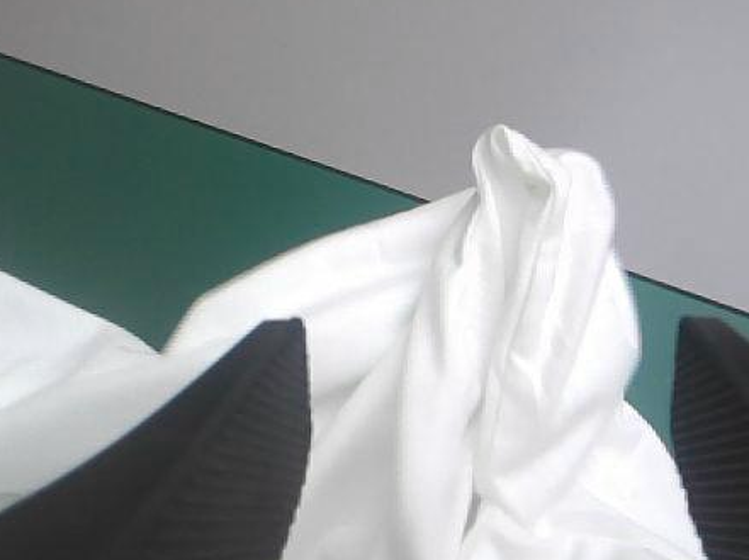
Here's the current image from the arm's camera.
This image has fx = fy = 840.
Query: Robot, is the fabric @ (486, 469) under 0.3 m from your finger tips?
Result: yes
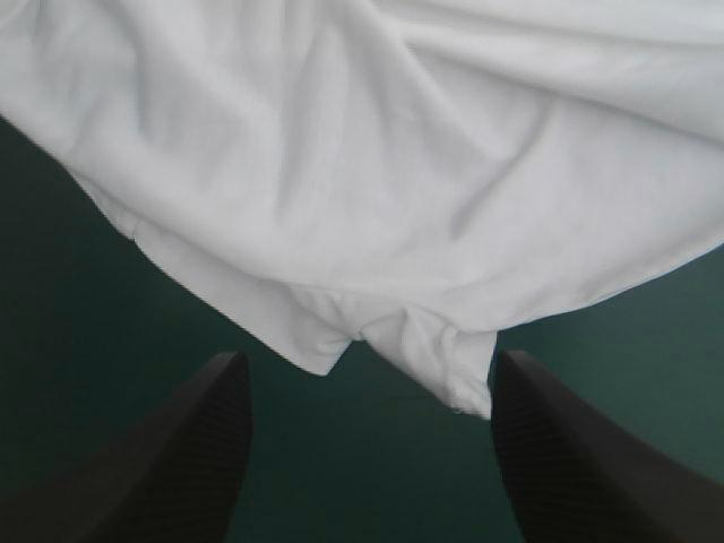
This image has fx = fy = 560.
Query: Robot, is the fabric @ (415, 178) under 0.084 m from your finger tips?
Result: no
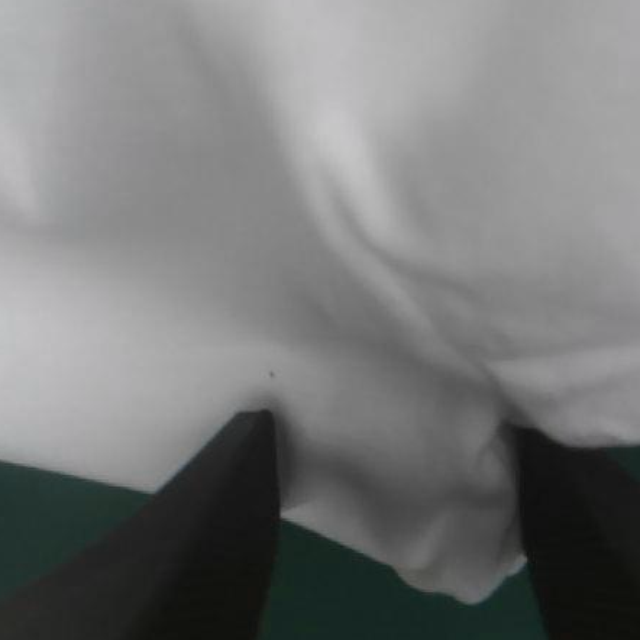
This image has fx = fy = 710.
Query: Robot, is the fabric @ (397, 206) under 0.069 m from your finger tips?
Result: yes
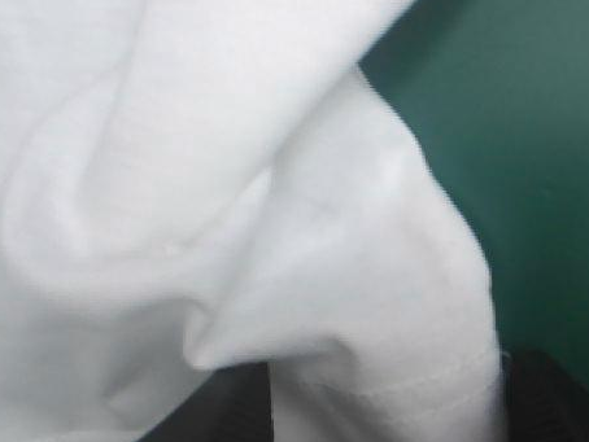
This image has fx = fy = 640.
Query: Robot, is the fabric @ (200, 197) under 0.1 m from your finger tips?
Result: yes
